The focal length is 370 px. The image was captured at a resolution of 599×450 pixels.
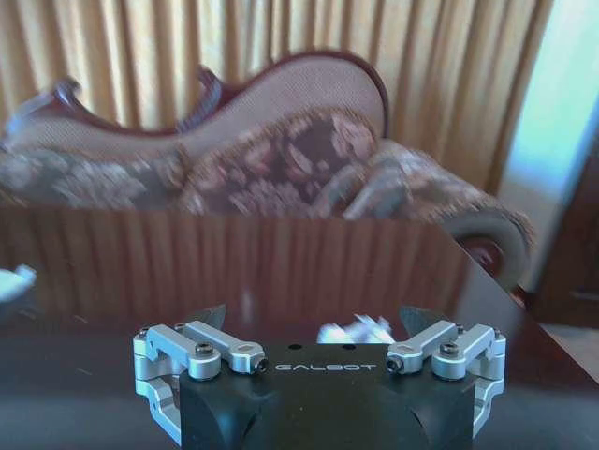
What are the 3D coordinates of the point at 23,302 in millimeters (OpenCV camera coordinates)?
(-229, 63, 305)

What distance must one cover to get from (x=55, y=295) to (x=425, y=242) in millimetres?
414

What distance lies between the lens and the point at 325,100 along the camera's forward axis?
59.94 inches

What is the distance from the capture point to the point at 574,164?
1484mm

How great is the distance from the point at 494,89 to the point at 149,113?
6.685 feet

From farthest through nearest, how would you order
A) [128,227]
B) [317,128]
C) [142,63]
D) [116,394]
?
[142,63] > [317,128] > [128,227] > [116,394]

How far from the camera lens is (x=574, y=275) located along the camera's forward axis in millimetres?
1572

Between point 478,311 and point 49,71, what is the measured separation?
2.408m

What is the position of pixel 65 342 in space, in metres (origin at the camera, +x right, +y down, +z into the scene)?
(-0.169, 0.085, 0.267)

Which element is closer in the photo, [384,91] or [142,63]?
[384,91]

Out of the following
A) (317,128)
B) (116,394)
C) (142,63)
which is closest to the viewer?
(116,394)

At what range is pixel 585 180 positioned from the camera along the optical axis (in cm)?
143.1

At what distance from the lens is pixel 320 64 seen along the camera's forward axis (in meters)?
1.532

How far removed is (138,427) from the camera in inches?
8.41

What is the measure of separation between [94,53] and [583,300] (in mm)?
2679

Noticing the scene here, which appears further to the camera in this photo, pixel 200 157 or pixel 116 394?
pixel 200 157

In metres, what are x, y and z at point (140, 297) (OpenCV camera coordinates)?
(-0.136, 0.062, 0.321)

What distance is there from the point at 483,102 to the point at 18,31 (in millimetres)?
2619

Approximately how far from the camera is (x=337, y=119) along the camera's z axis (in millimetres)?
1378

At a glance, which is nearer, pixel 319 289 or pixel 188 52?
pixel 319 289

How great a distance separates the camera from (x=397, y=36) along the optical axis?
2.028 metres

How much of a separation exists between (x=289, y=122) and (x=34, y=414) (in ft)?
4.193

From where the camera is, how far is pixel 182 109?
82.29 inches
